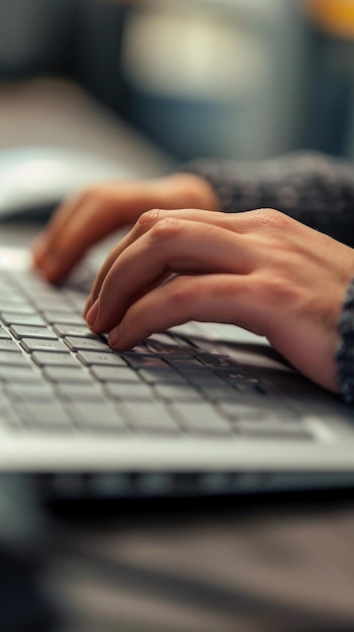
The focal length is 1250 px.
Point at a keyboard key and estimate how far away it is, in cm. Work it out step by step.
Pixel: (201, 419)
Edges: (170, 405), (231, 431)
Apparent span = √((231 − 170)² + (431 − 405)²) = 66 px
Physical span ≈ 1.9 cm
Distance from the camera = focal length × physical span ÷ apparent span = 1250 × 1.9 ÷ 66 = 36.0 cm
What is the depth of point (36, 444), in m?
0.33
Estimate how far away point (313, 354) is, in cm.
39.7
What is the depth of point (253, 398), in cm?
38.3
